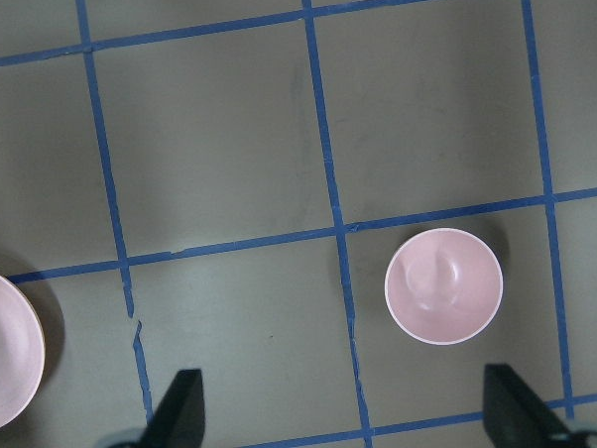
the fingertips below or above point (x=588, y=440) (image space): Above.
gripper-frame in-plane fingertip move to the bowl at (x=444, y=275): 0.14 m to the right, then 0.05 m down.
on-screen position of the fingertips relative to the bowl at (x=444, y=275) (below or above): Below.
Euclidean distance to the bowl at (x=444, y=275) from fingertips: 0.38 m.
